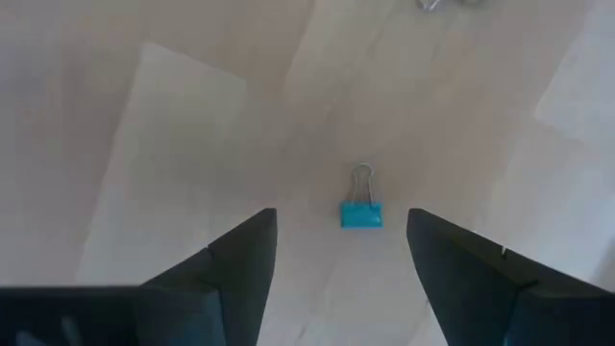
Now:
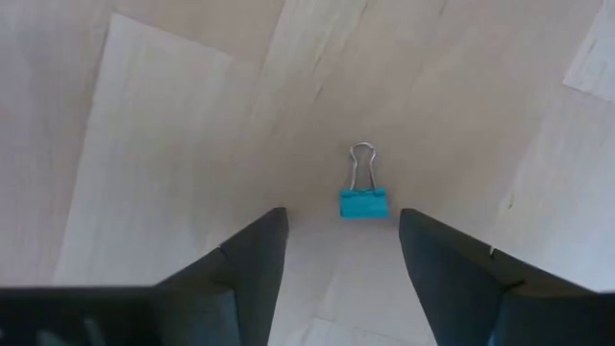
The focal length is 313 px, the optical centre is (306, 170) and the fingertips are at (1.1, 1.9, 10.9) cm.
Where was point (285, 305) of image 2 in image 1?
[281, 305]
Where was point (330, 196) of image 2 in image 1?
[332, 208]
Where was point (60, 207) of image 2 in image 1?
[83, 209]
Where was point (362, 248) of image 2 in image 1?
[358, 255]
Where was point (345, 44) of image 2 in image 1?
[354, 77]
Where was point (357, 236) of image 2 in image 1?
[354, 244]
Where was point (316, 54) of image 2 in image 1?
[327, 84]
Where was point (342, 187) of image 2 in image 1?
[343, 201]
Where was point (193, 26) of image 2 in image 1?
[218, 56]
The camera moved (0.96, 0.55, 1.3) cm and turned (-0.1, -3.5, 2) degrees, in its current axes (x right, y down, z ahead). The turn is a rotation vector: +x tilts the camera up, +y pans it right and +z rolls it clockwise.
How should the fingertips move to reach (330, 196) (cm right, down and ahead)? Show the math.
Same point in image 1: (332, 208)
Lens distortion: small
With the camera's turn undone = (332, 208) rotated by (0.1, 3.5, -2) degrees = (353, 206)
Parallax in x = 353 - 330 = 23 px
Pixels from centre = 353 - 306 = 47 px
Depth = (focal length * move right - pixels from centre * move ahead) / parallax = (313 * 0.96 - 47 * 1.3) / 23 = (300.48 - 61.1) / 23 = 239.38 / 23 = 10.4 cm
Right of the camera = (x - centre x) * depth / focal length = (330 - 306) * 10.4 / 313 = 0.8 cm
Down from the camera = (y - centre y) * depth / focal length = (196 - 170) * 10.4 / 313 = 0.9 cm
From the fingertips = (right, down, depth) - fingertips = (0.8, 0.9, 10.4) - (1.1, 1.9, 10.9) = (-0.3, -1.0, -0.5) cm
Between the fingers? maybe
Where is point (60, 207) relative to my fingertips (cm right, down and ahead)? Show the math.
Same point in image 1: (83, 209)
Lens distortion: small
With the camera's turn undone = (83, 209) rotated by (0.1, 3.5, -2) degrees = (112, 214)
Parallax in x = 112 - 60 = 52 px
Pixels from centre = 112 - 306 = -194 px
Depth = (focal length * move right - pixels from centre * move ahead) / parallax = (313 * 0.96 - (-194) * 1.3) / 52 = (300.48 - (-252.2)) / 52 = 552.68 / 52 = 10.6 cm
Right of the camera ~ -8.5 cm
Down from the camera ~ 1.3 cm
From the fingertips = (right, down, depth) - fingertips = (-8.5, 1.3, 10.6) - (1.1, 1.9, 10.9) = (-9.6, -0.6, -0.3) cm
Between the fingers? no
